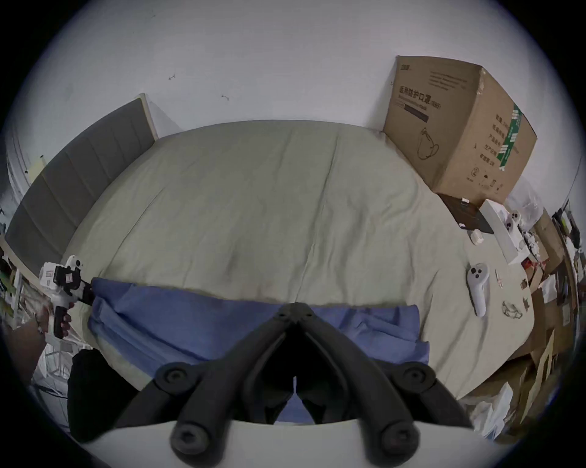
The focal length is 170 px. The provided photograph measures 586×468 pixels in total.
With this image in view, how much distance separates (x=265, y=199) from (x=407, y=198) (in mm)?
397

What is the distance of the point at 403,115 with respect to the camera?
592mm

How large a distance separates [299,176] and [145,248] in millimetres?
442

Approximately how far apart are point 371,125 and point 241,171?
84.8 cm

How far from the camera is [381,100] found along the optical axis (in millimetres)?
695

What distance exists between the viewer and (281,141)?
619 millimetres

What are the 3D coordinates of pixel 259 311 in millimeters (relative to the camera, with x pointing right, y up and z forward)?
(-51, -118, 245)

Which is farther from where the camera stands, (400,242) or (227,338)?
(400,242)

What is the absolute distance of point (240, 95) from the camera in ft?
2.406

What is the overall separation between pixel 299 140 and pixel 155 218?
582 millimetres

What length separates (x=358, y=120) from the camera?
819 millimetres

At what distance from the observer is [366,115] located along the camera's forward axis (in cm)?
78.5

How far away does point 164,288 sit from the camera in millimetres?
259

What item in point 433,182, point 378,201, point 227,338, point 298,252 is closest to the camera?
point 227,338

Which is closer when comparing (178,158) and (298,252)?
(298,252)

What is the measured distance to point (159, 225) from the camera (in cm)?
35.4

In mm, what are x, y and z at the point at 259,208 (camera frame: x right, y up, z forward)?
(-75, 58, 384)

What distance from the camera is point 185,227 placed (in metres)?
0.349

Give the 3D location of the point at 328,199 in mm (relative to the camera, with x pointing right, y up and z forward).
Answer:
(85, 84, 405)

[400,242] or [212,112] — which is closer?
[400,242]

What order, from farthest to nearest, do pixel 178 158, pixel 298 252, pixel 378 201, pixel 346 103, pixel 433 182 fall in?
pixel 346 103
pixel 178 158
pixel 433 182
pixel 378 201
pixel 298 252

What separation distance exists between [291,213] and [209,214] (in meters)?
0.193

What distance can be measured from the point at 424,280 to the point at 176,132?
1.446 m
